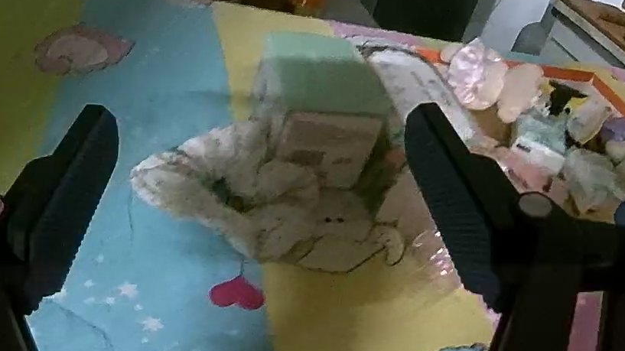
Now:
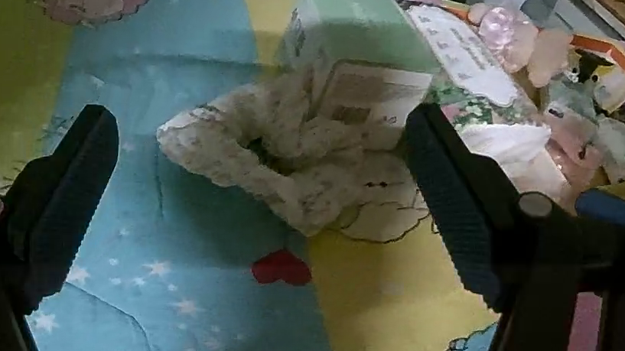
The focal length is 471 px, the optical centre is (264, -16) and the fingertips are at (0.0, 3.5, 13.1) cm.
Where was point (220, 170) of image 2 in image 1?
[183, 207]
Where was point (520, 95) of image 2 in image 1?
[475, 136]
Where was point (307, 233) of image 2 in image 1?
[261, 264]
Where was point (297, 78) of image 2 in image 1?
[258, 124]
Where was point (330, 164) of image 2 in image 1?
[285, 203]
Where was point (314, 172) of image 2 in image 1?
[270, 209]
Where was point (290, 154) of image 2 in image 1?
[249, 193]
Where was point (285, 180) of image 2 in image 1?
[242, 217]
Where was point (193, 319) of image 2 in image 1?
[155, 334]
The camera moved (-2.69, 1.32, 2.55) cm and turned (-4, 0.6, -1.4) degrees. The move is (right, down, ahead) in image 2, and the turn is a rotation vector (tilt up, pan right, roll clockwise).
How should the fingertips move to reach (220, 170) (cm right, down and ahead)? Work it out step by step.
Same point in image 1: (183, 207)
Lens distortion: too large to triangulate
Depth ≈ 19.1 cm
Right of the camera ≈ -1.9 cm
Down from the camera ≈ 8.0 cm
From the fingertips = (right, down, depth) - fingertips = (-1.9, 8.0, 19.1) - (0.0, 3.5, 13.1) = (-1.9, 4.5, 6.0) cm
Is that point where the fingertips would close? no
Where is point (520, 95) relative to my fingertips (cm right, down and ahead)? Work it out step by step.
Same point in image 1: (475, 136)
Lens distortion: too large to triangulate
Depth ≈ 25.6 cm
Right of the camera ≈ 15.9 cm
Down from the camera ≈ 6.9 cm
From the fingertips = (right, down, depth) - fingertips = (15.9, 6.9, 25.6) - (0.0, 3.5, 13.1) = (15.9, 3.4, 12.5) cm
Is that point where the fingertips would close? no
